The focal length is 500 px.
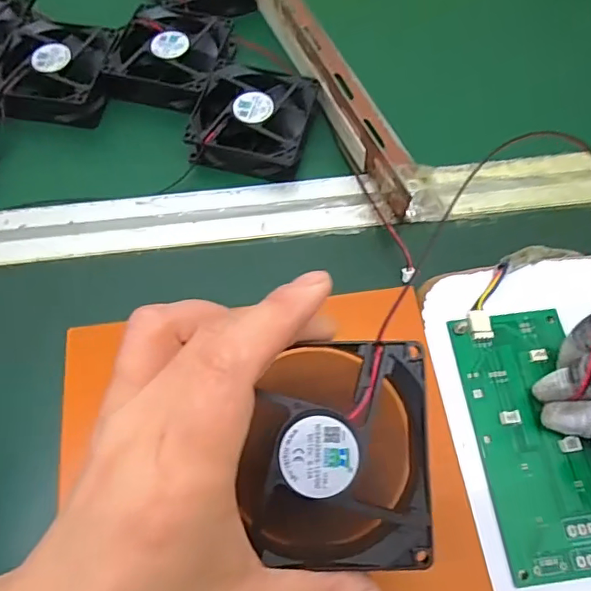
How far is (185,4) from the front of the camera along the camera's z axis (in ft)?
1.33

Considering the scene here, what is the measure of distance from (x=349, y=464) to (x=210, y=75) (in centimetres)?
30.4

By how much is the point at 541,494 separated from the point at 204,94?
12.96 inches

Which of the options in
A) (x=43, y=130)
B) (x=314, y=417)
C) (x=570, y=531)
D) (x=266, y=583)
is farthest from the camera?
(x=43, y=130)

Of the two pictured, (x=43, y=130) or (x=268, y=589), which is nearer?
(x=268, y=589)

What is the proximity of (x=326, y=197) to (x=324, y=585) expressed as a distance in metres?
0.24

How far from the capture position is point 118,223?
33.8cm

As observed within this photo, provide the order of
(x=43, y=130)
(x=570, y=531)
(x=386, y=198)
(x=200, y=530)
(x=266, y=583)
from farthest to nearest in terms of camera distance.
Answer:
(x=43, y=130)
(x=386, y=198)
(x=570, y=531)
(x=266, y=583)
(x=200, y=530)

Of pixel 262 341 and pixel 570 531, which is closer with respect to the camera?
pixel 262 341

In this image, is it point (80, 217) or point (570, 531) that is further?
point (80, 217)

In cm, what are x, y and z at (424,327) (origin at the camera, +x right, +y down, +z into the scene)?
(7.5, 1.9, 29.2)

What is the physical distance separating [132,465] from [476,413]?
0.19 meters

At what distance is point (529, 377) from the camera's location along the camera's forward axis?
0.909 feet

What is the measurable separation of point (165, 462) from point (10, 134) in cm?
34.3

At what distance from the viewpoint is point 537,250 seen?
0.31 meters

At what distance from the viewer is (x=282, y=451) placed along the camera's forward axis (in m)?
0.18

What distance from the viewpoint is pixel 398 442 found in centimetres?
20.0

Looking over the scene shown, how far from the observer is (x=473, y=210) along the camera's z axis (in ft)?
1.13

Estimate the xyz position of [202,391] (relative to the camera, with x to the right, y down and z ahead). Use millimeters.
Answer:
(-26, 27, 140)

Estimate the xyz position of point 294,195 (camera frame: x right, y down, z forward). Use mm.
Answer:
(-1, -70, 351)

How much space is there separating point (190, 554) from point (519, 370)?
8.27 inches

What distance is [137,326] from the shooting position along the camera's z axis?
0.16 meters

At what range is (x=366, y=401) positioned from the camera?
185mm
